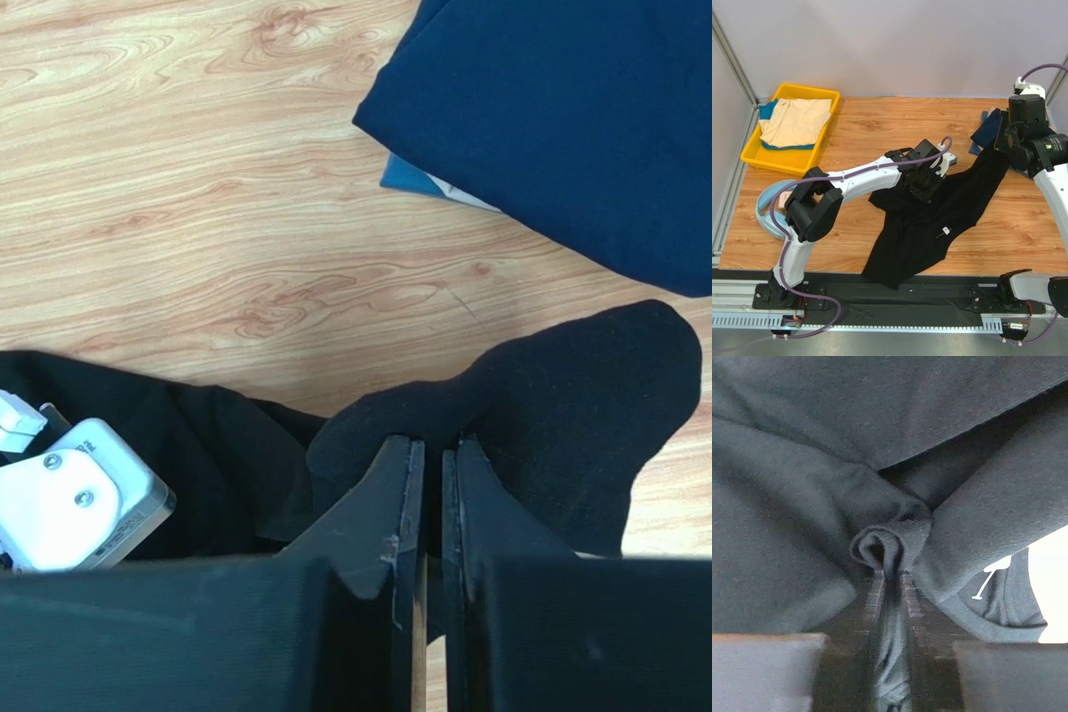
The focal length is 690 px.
Query: Is the folded navy t-shirt seen at <648, 110> more than 80 cm from where the picture was taken?
Result: nope
Query: From where the camera sits, does the spot at <414, 87> lie nearer than the spot at <278, 365>?
Result: yep
Query: The spot at <706, 39> vs the spot at <199, 418>: is the first one nearer the camera?
Result: yep
Query: Is the spot at <89, 427> further away from the camera than the spot at <443, 185>?
Result: nope
Query: What's the depth of the spot at <56, 286> in this frame in cm? Tell me briefly.
Result: It's roughly 47.1 cm from the lens.
